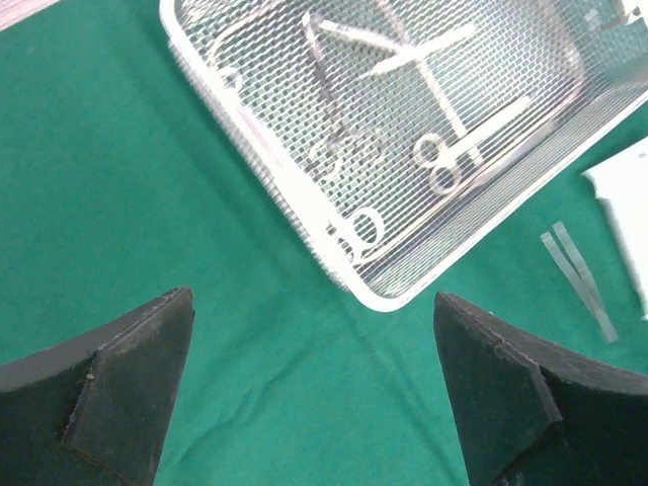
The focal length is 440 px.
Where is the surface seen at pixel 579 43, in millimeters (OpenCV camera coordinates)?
(245, -191, 418)

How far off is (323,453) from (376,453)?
0.047 m

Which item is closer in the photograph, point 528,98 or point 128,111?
point 128,111

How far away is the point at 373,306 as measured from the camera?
0.289 m

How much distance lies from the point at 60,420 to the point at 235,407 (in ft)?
0.905

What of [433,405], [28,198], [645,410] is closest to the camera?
[645,410]

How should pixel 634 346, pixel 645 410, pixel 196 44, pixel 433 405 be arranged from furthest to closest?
pixel 634 346
pixel 433 405
pixel 196 44
pixel 645 410

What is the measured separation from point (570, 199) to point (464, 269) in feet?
0.447

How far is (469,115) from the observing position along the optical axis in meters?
0.390

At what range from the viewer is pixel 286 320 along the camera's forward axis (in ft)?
1.122

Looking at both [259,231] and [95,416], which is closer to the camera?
[95,416]

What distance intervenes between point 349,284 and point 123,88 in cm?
21.1

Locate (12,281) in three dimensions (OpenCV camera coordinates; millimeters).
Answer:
(-208, 26, 287)

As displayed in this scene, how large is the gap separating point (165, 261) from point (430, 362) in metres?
0.236

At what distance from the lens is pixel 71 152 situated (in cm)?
29.8

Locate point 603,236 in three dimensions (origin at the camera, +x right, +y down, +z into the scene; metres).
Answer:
(0.280, -0.007, 0.438)

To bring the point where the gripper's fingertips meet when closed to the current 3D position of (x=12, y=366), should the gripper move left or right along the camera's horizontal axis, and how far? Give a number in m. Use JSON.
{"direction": "left", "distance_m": 0.055}

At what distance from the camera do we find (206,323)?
32.4 centimetres

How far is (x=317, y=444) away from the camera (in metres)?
0.349

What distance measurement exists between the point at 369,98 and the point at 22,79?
25.0cm

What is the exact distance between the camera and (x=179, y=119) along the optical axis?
12.58 inches

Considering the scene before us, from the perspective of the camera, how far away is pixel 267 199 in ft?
1.110

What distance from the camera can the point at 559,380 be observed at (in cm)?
7.2

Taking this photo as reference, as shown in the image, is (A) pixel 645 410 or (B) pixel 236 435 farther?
(B) pixel 236 435

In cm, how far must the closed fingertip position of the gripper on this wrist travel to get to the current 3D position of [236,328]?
19.7

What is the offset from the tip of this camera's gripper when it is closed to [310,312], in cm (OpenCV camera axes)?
(-0.7, 3.6, 19.8)

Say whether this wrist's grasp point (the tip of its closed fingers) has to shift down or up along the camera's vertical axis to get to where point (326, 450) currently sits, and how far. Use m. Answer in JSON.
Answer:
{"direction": "down", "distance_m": 0.149}
